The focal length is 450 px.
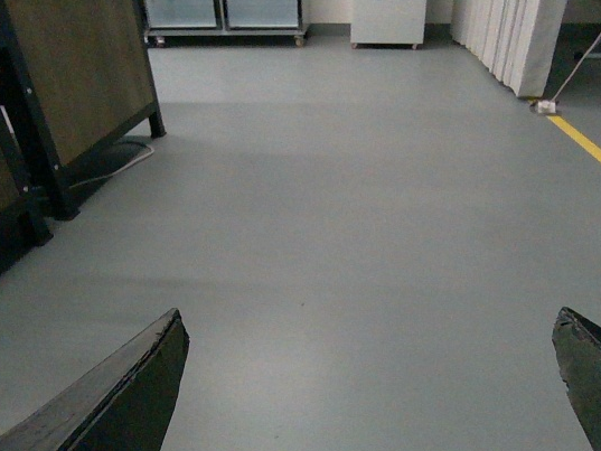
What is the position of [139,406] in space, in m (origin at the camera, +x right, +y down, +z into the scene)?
(-0.029, 0.032, 0.081)

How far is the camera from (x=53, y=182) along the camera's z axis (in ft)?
4.10

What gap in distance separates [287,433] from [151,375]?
0.71 m

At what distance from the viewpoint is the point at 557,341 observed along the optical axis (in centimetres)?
9.5

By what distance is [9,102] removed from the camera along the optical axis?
3.702 ft

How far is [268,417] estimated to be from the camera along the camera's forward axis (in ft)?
2.48

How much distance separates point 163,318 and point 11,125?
52.49 inches

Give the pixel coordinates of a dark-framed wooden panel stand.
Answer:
(73,69)

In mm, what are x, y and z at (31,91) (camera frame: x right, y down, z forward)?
(-674, -338, 1143)

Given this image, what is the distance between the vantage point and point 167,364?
90mm

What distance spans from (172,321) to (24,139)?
1312mm

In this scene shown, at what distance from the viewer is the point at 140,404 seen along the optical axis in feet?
0.27

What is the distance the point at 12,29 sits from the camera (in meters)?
1.08

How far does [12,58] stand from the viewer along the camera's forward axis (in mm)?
1084
